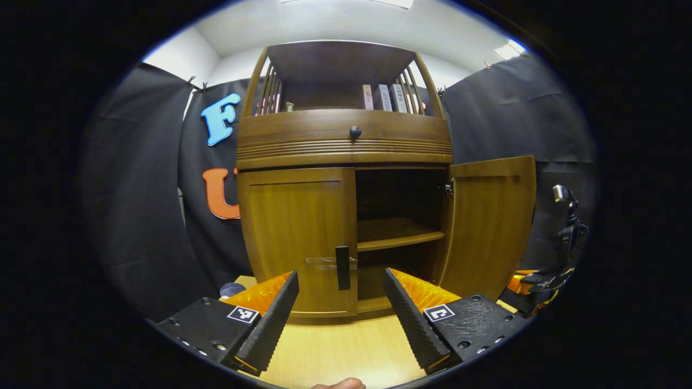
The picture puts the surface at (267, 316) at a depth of 6.8 centimetres.
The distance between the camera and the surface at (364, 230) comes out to 50.0 centimetres.
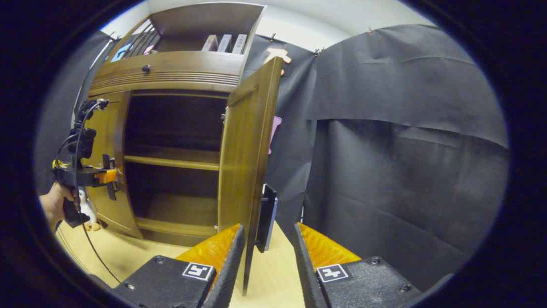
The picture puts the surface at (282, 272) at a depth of 42.4 centimetres.
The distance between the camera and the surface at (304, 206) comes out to 115.5 centimetres.
